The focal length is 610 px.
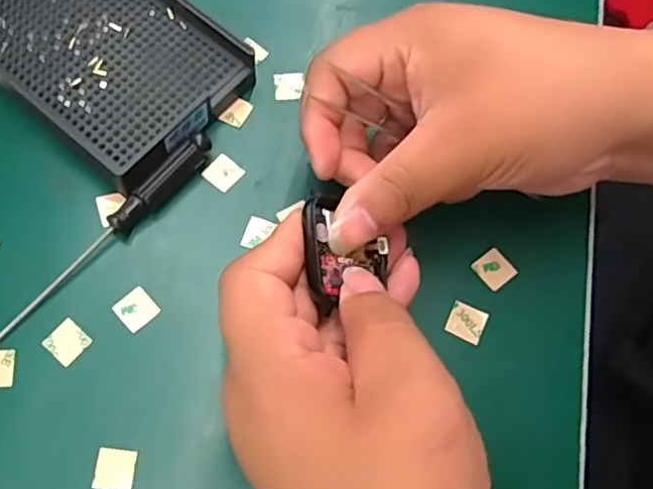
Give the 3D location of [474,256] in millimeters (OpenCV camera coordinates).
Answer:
(67, 5, 287)

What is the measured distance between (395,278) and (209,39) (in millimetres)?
150

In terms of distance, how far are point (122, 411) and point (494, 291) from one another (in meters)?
0.170

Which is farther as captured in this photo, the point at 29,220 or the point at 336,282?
the point at 29,220

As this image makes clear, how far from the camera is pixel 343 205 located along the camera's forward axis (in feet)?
0.765

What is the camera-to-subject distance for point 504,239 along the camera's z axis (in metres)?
0.290

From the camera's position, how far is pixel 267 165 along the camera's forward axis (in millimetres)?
290

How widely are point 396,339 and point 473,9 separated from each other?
13.5 cm

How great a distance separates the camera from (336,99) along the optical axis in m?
0.246

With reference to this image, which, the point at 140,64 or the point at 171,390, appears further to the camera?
the point at 140,64

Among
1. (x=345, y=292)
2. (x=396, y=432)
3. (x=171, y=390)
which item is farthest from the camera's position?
(x=171, y=390)

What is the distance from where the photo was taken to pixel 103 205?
26.8cm

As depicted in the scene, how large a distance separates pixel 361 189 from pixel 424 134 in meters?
0.031

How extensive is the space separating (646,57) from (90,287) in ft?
0.761

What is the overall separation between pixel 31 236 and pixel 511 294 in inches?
8.60

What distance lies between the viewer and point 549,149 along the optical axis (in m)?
0.230

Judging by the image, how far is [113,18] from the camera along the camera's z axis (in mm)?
292

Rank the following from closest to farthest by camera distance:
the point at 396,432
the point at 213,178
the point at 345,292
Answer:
the point at 396,432, the point at 345,292, the point at 213,178

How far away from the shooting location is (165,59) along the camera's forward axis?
0.289 meters

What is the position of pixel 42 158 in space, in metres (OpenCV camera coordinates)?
(-0.134, -0.041, 0.275)

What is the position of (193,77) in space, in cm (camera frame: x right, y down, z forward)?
(-6.4, -8.0, 28.6)

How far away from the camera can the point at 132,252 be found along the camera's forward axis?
266mm

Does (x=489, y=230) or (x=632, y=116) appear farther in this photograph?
(x=489, y=230)
